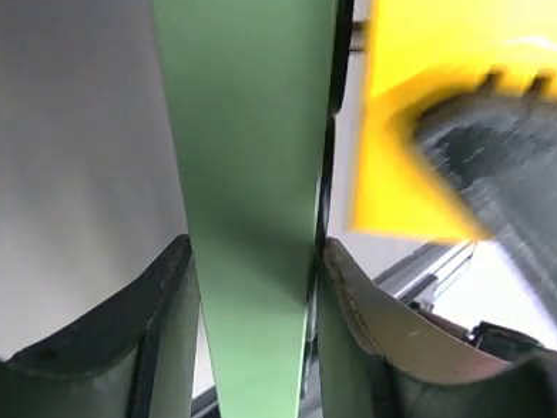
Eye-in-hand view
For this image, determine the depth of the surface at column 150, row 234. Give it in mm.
Approximately 204mm.
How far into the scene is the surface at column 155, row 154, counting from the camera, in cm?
19cm from the camera.
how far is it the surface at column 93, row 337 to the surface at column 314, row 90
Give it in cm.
Best guess: 5cm.
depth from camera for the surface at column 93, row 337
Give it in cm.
I'd estimate 8cm.
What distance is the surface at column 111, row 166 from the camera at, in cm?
I'd say 18cm.
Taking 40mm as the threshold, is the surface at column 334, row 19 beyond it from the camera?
yes
